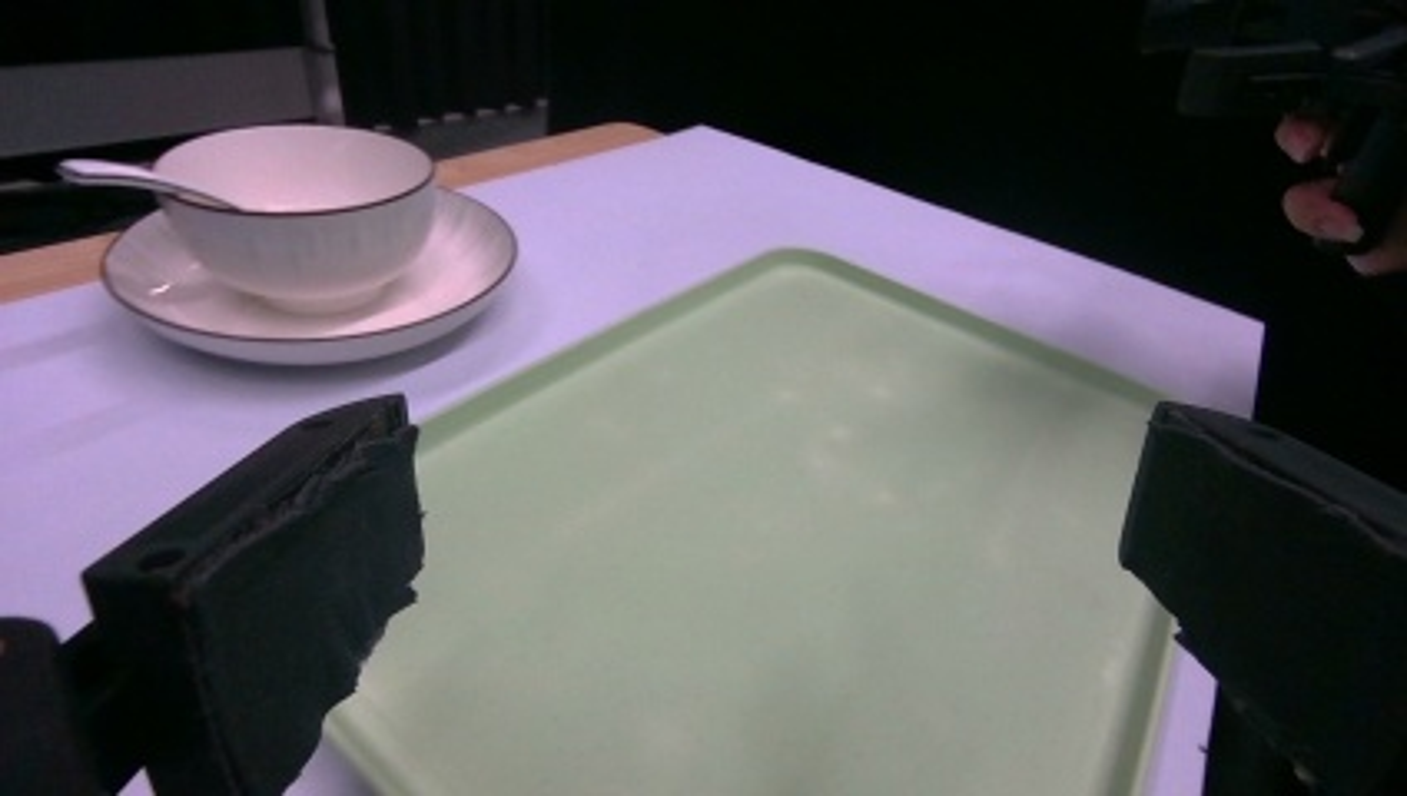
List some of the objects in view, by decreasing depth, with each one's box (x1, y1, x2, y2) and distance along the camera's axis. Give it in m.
white saucer: [103, 189, 518, 365]; 0.396 m
white bowl: [153, 126, 435, 312]; 0.291 m
light green tray: [329, 252, 1171, 796]; 0.284 m
spoon: [56, 159, 242, 209]; 0.258 m

